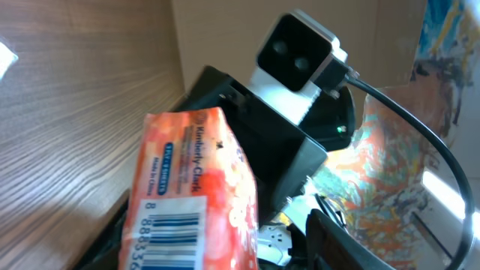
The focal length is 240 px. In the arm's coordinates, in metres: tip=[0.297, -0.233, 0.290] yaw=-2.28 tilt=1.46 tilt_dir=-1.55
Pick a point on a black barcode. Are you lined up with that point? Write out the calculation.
Black barcode: at (169, 228)
Spot straight below the gripper: left of the image
Offset right in the image ≈ -0.042 m (measured parallel to the ground, though from here the point appears right of the landing spot)
Offset up in the image ≈ 0.001 m
Image right, in the arm's axes = (cos(yaw), sin(yaw)) = (cos(-2.28), sin(-2.28)) = (-0.651, -0.759)
Image up, in the arm's axes = (-sin(yaw), cos(yaw)) = (0.759, -0.651)
Move = offset right * image right + offset up * image up = -0.042 * (-0.651, -0.759) + 0.001 * (0.759, -0.651) = (0.028, 0.031) m
New position = tip + move = (0.297, -0.233) + (0.028, 0.031) = (0.325, -0.202) m
Length of the move = sqrt(0.028^2 + 0.031^2) = 0.042 m
Lined up (within 0.02 m)? 0.042 >= 0.02, so no
